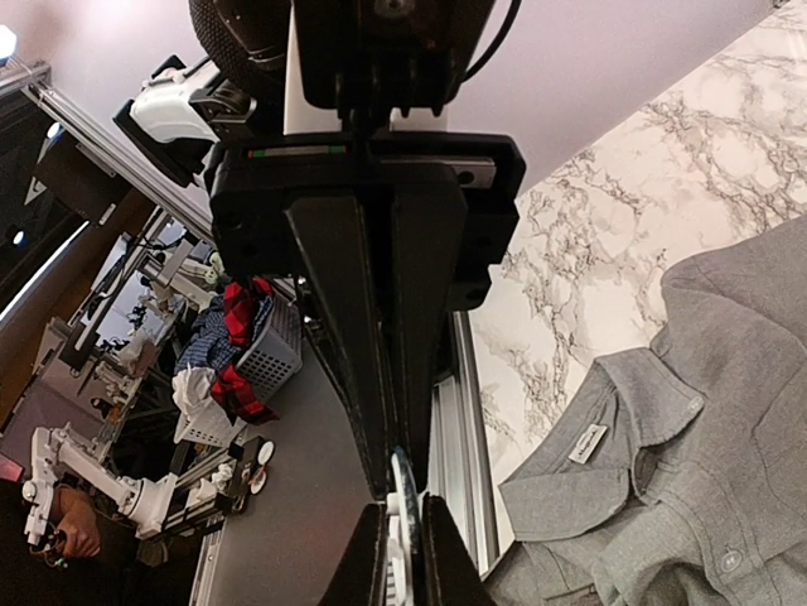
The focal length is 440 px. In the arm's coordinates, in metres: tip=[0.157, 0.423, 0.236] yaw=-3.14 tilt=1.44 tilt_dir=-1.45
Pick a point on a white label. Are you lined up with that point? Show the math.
White label: pixel (586, 442)
Spot straight below the gripper: (605, 593)
Error right in the picture ≈ -0.001 m
Error up in the picture ≈ 0.125 m
Picture right, in the arm's axes = (cos(yaw), sin(yaw)) = (cos(-3.14), sin(-3.14)) = (-1.000, -0.002)
Picture up, in the arm's axes = (-sin(yaw), cos(yaw)) = (0.002, -1.000)
Move = error right · picture right + error up · picture up = -0.001 · (-1.000, -0.002) + 0.125 · (0.002, -1.000) = (0.001, -0.125) m
Target = tip + move = (0.157, 0.423) + (0.001, -0.125) = (0.158, 0.298) m
Distance to move = √(0.001² + (-0.125)²) = 0.125 m
Lined up (within 0.02 m)? 0.125 ≥ 0.02, so no
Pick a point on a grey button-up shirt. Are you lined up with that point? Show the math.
Grey button-up shirt: pixel (662, 495)
Spot straight below the gripper: (605, 593)
Error right in the picture ≈ 0.043 m
Error up in the picture ≈ 0.032 m
Picture right, in the arm's axes = (cos(yaw), sin(yaw)) = (cos(-3.14), sin(-3.14)) = (-1.000, -0.002)
Picture up, in the arm's axes = (-sin(yaw), cos(yaw)) = (0.002, -1.000)
Move = error right · picture right + error up · picture up = 0.043 · (-1.000, -0.002) + 0.032 · (0.002, -1.000) = (-0.043, -0.032) m
Target = tip + move = (0.157, 0.423) + (-0.043, -0.032) = (0.114, 0.391) m
Distance to move = √((-0.043)² + (-0.032)²) = 0.054 m
Lined up (within 0.02 m)? 0.054 ≥ 0.02, so no
